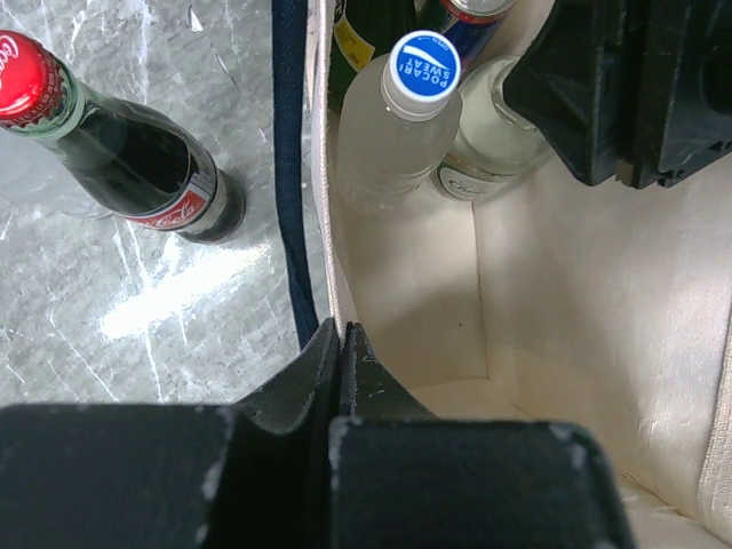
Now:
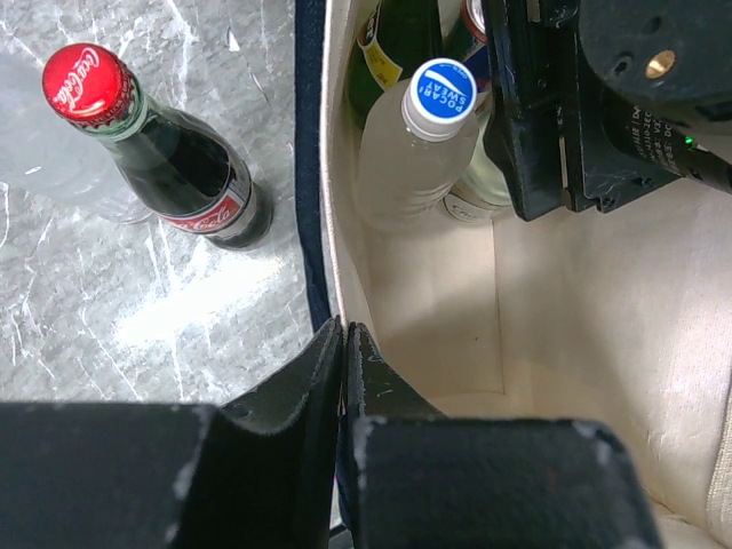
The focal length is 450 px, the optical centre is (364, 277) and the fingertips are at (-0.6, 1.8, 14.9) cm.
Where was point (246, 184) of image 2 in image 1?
[211, 177]
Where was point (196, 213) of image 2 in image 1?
[156, 210]
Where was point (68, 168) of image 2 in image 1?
[16, 165]
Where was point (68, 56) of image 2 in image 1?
out of view
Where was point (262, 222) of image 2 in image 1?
[234, 213]
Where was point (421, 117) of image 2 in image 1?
[402, 95]
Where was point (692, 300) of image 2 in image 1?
[682, 283]
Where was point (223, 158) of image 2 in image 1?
[181, 151]
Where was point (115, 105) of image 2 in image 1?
[41, 101]
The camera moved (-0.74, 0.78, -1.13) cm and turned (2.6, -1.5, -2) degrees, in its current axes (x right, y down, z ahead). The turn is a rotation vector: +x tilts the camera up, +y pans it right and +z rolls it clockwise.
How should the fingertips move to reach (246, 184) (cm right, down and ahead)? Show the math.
In image 1: (211, 177)
Lens distortion: small
With the camera's turn undone = (211, 177) rotated by (-2.6, 1.5, 2) degrees = (229, 194)
Disparity in x = 229 − 246 = -17 px
Pixels from centre = 229 − 364 = -135 px
Depth = (focal length × move right − pixels from centre × move ahead) ÷ disparity = (450 × (-0.74) − (-135) × (-1.13)) ÷ (-17) = (-333 − 152.55) ÷ (-17) = -485.55 ÷ (-17) = 28.6 cm
Right of the camera = (x − centre x) × depth ÷ focal length = (246 − 364) × 28.6 ÷ 450 = -7.5 cm
Down from the camera = (y − centre y) × depth ÷ focal length = (184 − 277) × 28.6 ÷ 450 = -5.9 cm
From the fingertips = (right, down, depth) − fingertips = (-7.5, -5.9, 28.6) − (-0.6, 1.8, 14.9) = (-6.9, -7.7, 13.7) cm
Would the fingertips close on that exact spot? no
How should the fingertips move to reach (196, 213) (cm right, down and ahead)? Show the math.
In image 1: (156, 210)
Lens distortion: small
With the camera's turn undone = (156, 210) rotated by (-2.6, 1.5, 2) degrees = (173, 225)
Disparity in x = 173 − 196 = -23 px
Pixels from centre = 173 − 364 = -191 px
Depth = (focal length × move right − pixels from centre × move ahead) ÷ disparity = (450 × (-0.74) − (-191) × (-1.13)) ÷ (-23) = (-333 − 215.83) ÷ (-23) = -548.83 ÷ (-23) = 23.9 cm
Right of the camera = (x − centre x) × depth ÷ focal length = (196 − 364) × 23.9 ÷ 450 = -8.9 cm
Down from the camera = (y − centre y) × depth ÷ focal length = (213 − 277) × 23.9 ÷ 450 = -3.4 cm
From the fingertips = (right, down, depth) − fingertips = (-8.9, -3.4, 23.9) − (-0.6, 1.8, 14.9) = (-8.3, -5.2, 9.0) cm
Would the fingertips close on that exact spot? no
